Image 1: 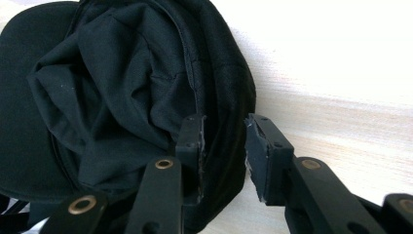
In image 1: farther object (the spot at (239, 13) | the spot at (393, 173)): The spot at (239, 13)
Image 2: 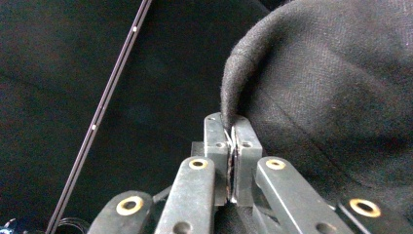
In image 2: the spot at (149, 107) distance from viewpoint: 118.2 cm
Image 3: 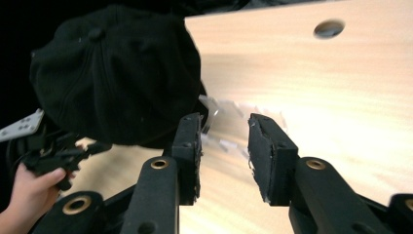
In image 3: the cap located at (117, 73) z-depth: 24.5 cm
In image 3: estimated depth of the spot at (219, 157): 36.6 cm
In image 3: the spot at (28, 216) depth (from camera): 36.5 cm
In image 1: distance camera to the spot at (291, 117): 16.5 cm
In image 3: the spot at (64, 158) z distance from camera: 36.1 cm
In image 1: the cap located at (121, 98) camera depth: 16.2 cm
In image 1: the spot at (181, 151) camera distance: 7.3 cm
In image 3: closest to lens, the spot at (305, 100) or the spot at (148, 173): The spot at (148, 173)
